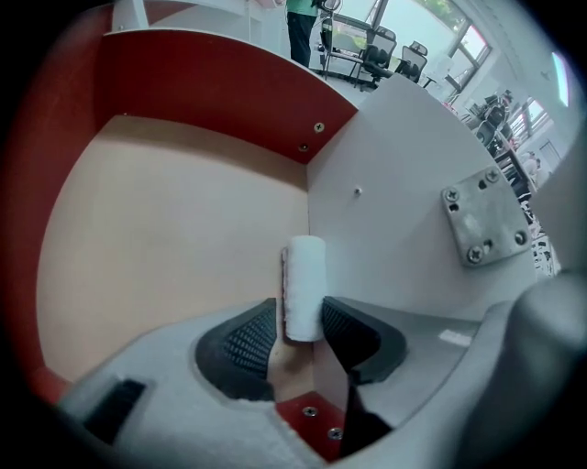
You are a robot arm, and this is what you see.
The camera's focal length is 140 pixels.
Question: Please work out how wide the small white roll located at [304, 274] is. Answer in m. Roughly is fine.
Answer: My estimate is 0.04 metres.

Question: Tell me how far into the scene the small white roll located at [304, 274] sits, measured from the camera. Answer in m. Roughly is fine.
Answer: I'd say 0.10 metres.

